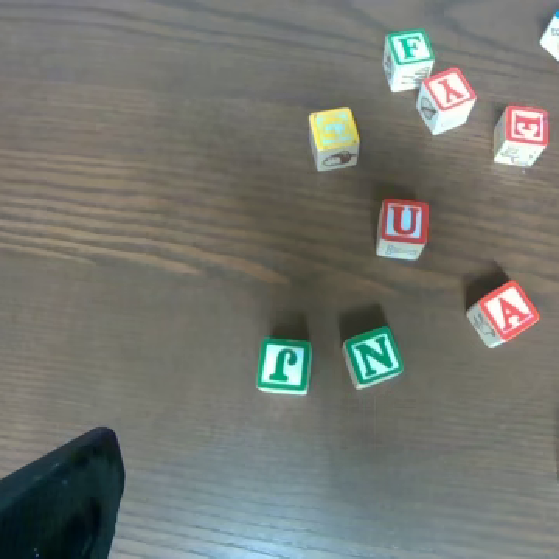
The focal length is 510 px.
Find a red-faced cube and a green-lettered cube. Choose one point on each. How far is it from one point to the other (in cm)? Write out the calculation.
Red-faced cube: pixel (502, 315), depth: about 31.6 cm
Green-lettered cube: pixel (284, 357), depth: about 30.2 cm
Gap across the image: about 13.6 cm
Depth gap = 31.6 - 30.2 = 1.4 cm
Straight-line distance = sqrt(gap across the image^2 + depth gap^2) = sqrt(13.6^2 + 1.4^2) = 13.7 cm
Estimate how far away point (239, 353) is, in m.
0.332
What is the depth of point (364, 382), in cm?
30.1
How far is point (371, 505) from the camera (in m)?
0.308
